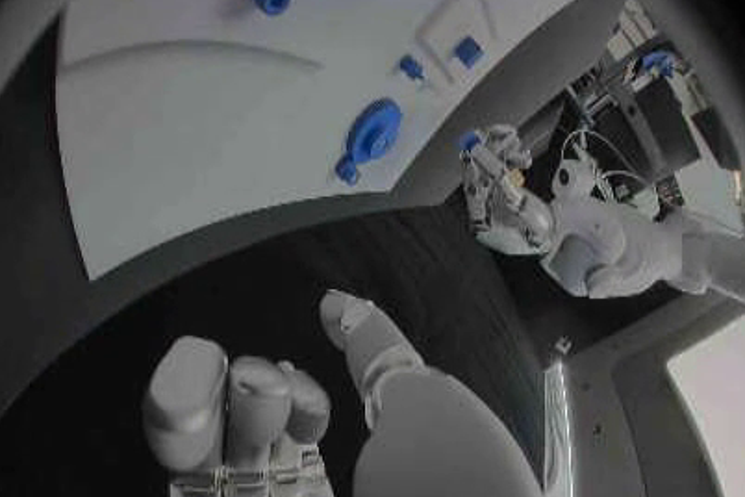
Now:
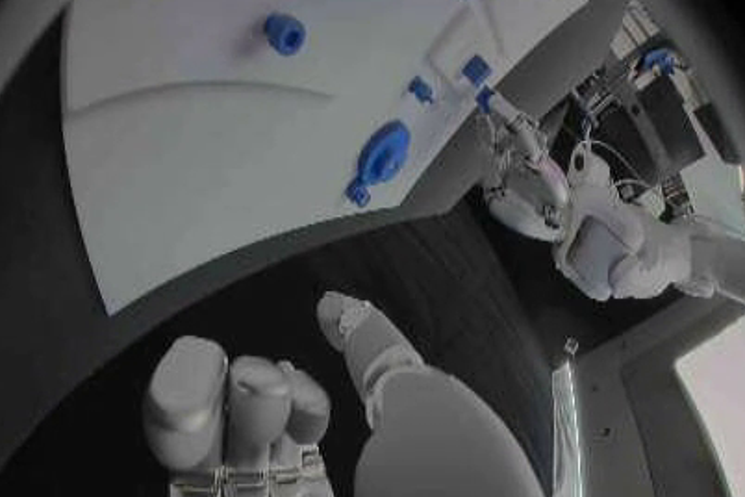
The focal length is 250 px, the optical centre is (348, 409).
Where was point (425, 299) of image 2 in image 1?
[417, 292]
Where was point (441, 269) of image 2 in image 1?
[435, 263]
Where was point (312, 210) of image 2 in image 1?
[300, 186]
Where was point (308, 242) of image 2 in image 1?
[297, 220]
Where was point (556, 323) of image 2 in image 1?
[549, 322]
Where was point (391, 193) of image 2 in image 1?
[382, 176]
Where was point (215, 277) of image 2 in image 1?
[201, 249]
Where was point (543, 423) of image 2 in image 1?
[535, 420]
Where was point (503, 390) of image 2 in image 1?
[494, 385]
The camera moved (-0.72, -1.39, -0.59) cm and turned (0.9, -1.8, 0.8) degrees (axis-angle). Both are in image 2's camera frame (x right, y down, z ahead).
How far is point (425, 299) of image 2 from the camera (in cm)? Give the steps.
Match in image 1: (417, 292)
Lens distortion: too large to triangulate
Depth by eye ≈ 114.5 cm
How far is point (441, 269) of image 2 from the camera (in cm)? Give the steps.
Match in image 1: (435, 263)
Lens distortion: too large to triangulate
Depth by eye ≈ 133.3 cm
